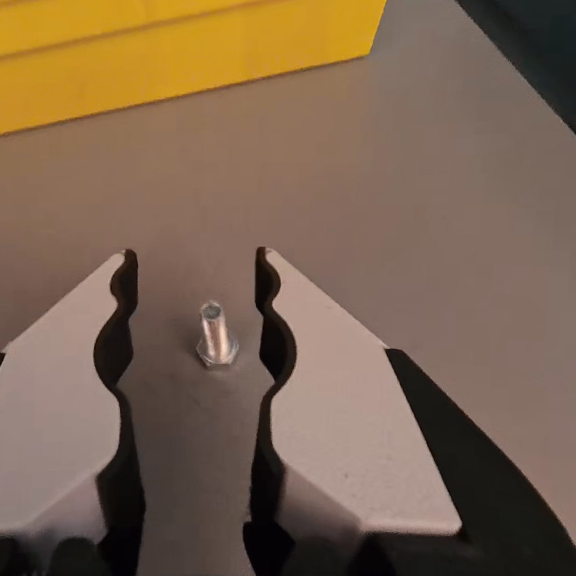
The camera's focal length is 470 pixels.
The camera is separated from the surface at [202, 561] by 161 millimetres.
The direct distance between the surface at [549, 357] and the surface at [66, 135] works out to 277 millimetres.
The camera is separated from the surface at [549, 357] by 214 millimetres.
The surface at [219, 531] and the surface at [156, 105] are 244 millimetres apart.
The depth gap between the surface at [219, 531] and the farther surface at [156, 105] is 119 millimetres.
